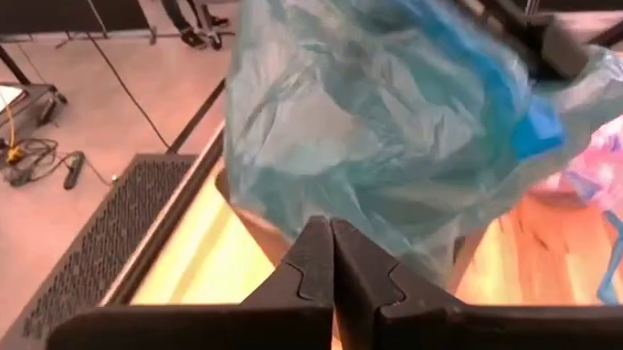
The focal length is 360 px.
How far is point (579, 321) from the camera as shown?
0.036 meters

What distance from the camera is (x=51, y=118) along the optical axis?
2436 mm

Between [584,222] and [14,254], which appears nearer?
[584,222]

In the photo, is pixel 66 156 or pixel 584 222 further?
pixel 66 156

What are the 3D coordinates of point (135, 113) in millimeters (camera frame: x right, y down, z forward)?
(-1171, -411, 2326)

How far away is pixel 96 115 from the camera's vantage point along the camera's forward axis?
2.375m

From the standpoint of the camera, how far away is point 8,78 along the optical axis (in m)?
2.619

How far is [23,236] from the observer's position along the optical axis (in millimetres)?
1694

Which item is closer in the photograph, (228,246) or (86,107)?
(228,246)

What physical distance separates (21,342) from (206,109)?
67.65 inches

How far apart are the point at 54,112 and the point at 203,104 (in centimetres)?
118.0

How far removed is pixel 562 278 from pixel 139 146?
83.35 inches

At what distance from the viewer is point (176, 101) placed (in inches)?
92.54

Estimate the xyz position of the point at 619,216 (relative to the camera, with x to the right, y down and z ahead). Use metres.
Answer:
(0.344, 0.047, 0.408)

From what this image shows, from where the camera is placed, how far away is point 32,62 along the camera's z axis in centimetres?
315.1

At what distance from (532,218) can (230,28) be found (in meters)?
2.857

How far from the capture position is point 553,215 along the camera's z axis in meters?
0.479

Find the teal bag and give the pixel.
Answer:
[387, 115]
